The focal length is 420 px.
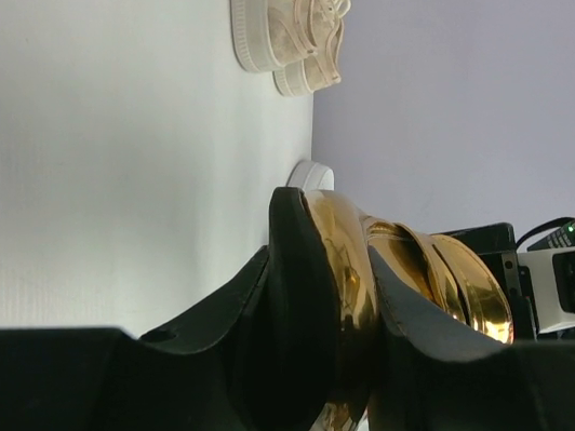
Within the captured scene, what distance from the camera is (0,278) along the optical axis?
26.8 cm

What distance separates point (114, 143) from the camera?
341mm

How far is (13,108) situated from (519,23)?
75.0 cm

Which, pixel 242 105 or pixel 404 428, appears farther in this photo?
pixel 242 105

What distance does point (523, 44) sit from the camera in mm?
684

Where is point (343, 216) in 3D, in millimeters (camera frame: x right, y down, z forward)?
(18, 0, 132)

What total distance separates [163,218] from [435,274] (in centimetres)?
29.1

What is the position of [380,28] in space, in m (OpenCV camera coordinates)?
(0.176, -0.352, 0.771)

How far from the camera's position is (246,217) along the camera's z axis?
22.27 inches

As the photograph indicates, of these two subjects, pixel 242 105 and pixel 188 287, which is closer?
pixel 188 287

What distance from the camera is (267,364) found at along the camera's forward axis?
0.109 m

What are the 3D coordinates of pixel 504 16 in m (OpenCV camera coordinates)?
(0.374, -0.344, 0.690)

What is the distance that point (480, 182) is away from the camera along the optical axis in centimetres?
73.4

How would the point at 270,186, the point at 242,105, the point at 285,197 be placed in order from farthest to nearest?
the point at 270,186
the point at 242,105
the point at 285,197

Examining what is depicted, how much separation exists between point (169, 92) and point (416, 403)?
384 mm

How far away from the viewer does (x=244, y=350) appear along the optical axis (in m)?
0.091

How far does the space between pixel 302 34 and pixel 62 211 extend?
1.056 feet

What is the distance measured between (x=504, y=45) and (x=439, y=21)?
12.2 cm

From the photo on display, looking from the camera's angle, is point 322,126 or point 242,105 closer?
point 242,105

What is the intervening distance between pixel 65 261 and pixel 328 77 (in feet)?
1.402

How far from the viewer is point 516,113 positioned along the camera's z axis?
0.699m

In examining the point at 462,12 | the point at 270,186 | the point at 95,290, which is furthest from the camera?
the point at 462,12

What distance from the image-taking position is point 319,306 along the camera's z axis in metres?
0.098
